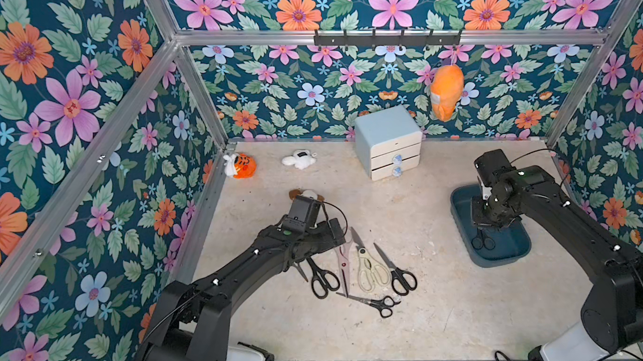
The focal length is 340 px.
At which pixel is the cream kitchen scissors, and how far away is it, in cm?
(371, 270), 91.6 cm
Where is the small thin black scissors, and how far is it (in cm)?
(385, 305), 86.1 cm
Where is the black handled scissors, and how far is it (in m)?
(403, 282), 0.902 m
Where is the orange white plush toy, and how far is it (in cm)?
(239, 165), 108.5 cm
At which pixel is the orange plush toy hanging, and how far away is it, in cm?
(448, 86), 98.3 cm
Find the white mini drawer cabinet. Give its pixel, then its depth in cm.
(388, 141), 101.0 cm
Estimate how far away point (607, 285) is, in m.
0.44
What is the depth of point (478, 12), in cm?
91.8
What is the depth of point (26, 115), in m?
0.57
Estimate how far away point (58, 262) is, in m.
0.63
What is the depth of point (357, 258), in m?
0.94
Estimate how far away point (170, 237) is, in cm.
98.6
